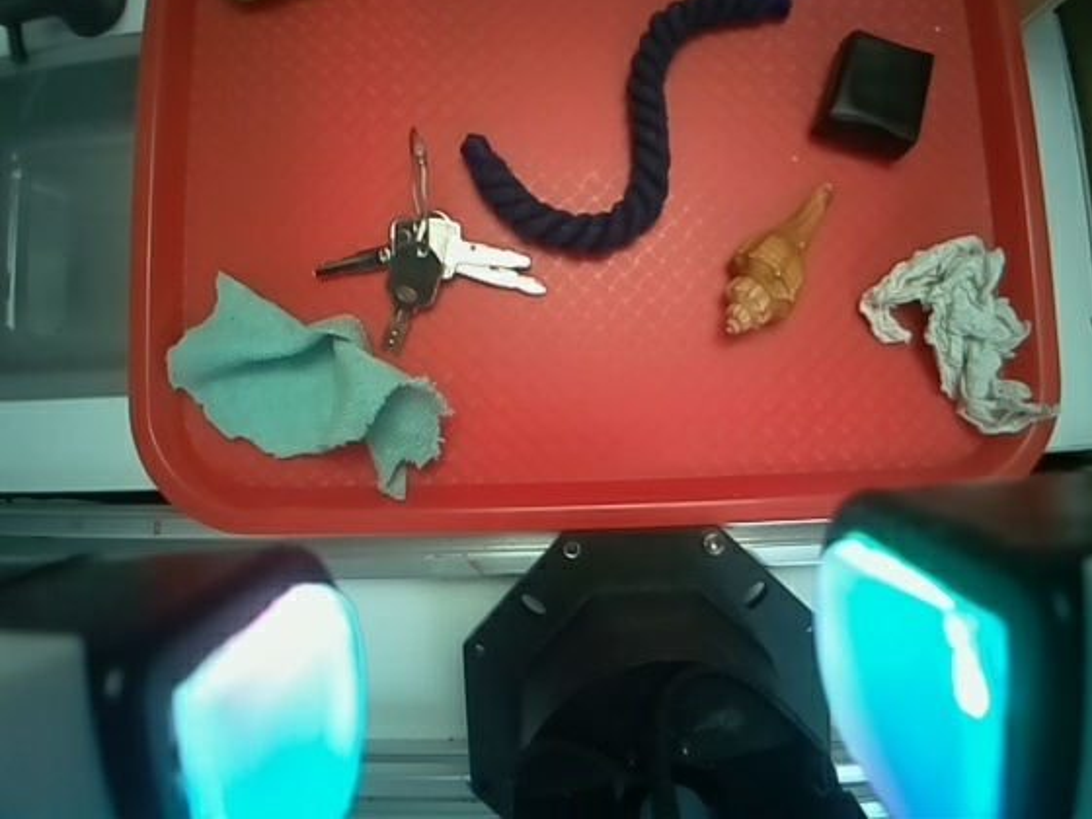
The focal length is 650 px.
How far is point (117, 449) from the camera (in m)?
0.285
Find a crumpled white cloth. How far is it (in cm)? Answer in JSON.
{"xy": [956, 328], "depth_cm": 27.6}
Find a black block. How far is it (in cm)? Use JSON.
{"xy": [876, 90], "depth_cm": 27.1}
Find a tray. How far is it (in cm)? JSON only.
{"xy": [587, 412], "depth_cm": 28.1}
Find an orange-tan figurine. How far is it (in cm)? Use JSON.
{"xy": [775, 264], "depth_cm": 27.1}
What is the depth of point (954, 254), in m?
0.278
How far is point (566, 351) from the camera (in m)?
0.282
